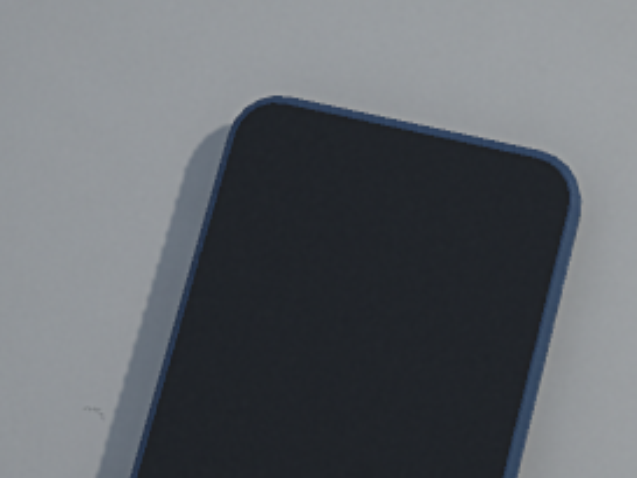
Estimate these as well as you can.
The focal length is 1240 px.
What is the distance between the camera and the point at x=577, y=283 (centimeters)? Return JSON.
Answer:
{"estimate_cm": 23.4}
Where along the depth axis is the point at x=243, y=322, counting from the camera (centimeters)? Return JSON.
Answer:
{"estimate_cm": 24.1}
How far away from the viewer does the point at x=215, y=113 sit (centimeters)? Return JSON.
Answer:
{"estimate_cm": 26.0}
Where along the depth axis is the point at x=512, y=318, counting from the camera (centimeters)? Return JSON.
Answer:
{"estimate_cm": 22.8}
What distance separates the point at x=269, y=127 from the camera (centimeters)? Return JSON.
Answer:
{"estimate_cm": 24.7}
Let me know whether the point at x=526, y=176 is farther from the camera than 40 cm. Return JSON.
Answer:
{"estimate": false}
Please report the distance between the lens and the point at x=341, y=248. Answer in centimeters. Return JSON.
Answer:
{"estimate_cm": 23.9}
